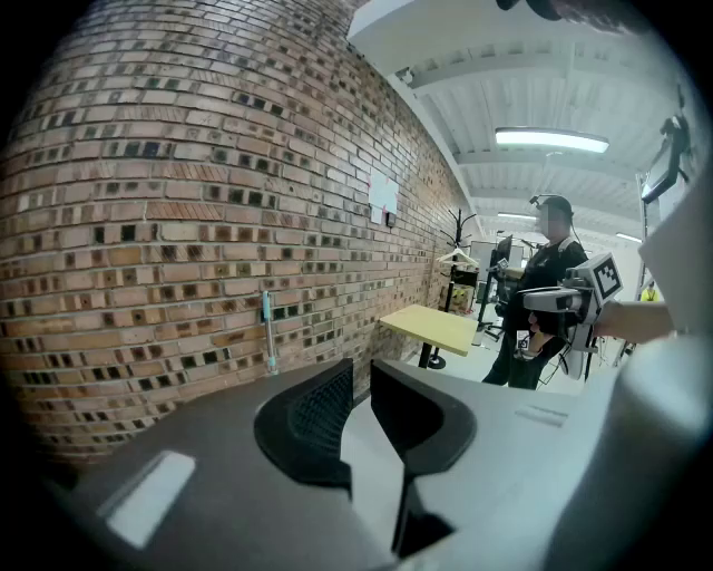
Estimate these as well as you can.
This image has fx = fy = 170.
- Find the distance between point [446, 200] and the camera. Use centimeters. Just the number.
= 183
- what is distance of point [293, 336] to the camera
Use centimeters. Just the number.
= 70
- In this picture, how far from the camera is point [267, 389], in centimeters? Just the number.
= 6
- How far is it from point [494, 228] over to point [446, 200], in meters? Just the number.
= 2.76
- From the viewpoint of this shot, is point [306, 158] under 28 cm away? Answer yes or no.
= No
